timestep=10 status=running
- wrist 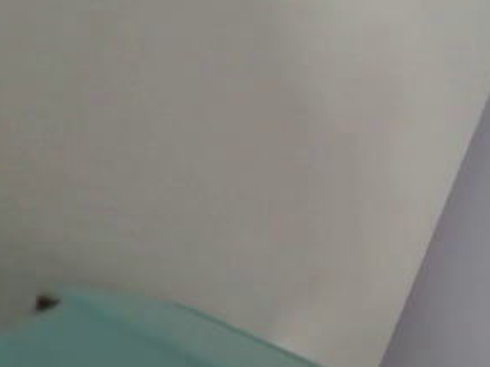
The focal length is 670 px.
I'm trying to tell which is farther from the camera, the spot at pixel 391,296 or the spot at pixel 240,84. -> the spot at pixel 391,296
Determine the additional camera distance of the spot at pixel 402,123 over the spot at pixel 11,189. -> 11.2 inches
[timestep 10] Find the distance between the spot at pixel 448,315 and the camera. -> 27.8 inches
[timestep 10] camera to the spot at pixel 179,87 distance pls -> 6.8 inches
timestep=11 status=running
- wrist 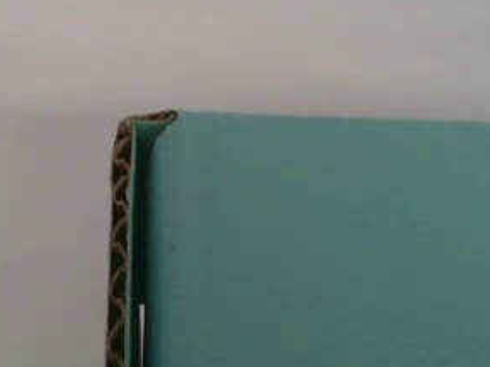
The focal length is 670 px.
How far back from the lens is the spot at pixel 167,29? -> 15.0 inches
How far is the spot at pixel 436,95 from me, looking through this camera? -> 16.2 inches
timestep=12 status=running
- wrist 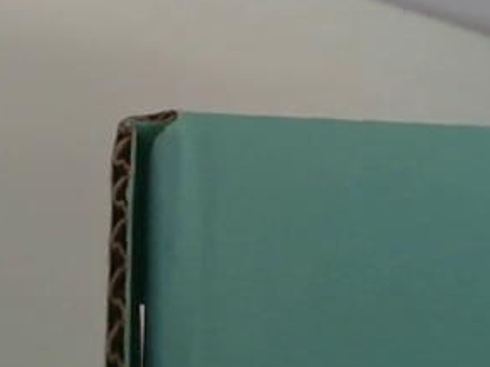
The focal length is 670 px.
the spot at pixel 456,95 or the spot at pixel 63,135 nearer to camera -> the spot at pixel 63,135
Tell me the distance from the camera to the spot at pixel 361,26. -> 23.4 inches
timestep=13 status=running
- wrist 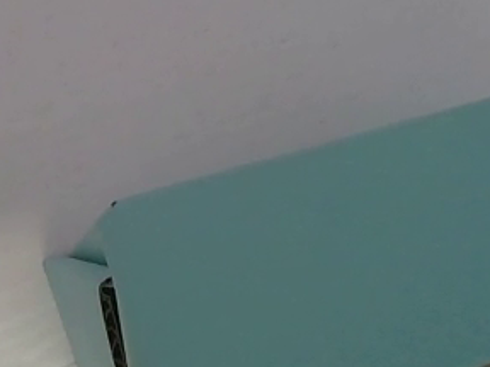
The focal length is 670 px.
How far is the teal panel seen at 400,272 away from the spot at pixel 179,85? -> 4.7 inches
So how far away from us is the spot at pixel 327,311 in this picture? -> 3.3 inches
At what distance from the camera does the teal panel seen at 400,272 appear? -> 3.4 inches
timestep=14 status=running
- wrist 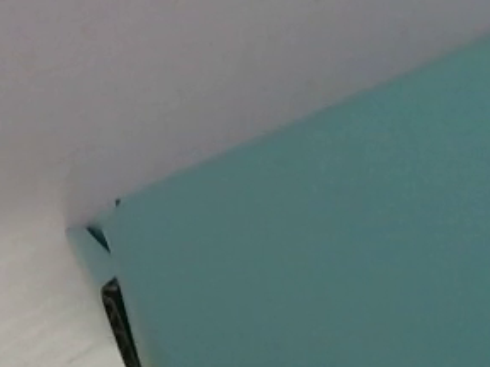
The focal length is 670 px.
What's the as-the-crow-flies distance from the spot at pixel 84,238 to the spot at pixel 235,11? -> 3.1 inches
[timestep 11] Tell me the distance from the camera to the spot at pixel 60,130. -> 12.5 inches
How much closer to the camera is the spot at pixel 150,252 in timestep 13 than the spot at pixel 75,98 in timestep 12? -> 11.3 inches
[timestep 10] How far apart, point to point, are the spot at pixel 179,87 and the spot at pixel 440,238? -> 23.5 inches
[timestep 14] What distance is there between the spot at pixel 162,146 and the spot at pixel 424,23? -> 3.5 inches
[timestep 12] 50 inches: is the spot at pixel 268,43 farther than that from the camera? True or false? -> false
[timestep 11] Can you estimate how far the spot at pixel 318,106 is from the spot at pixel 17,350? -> 8.3 inches
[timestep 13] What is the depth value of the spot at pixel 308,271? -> 3.4 inches
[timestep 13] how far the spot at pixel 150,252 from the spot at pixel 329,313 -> 1.0 inches
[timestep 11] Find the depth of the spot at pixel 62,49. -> 13.8 inches
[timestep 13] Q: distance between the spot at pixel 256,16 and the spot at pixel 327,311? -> 5.4 inches
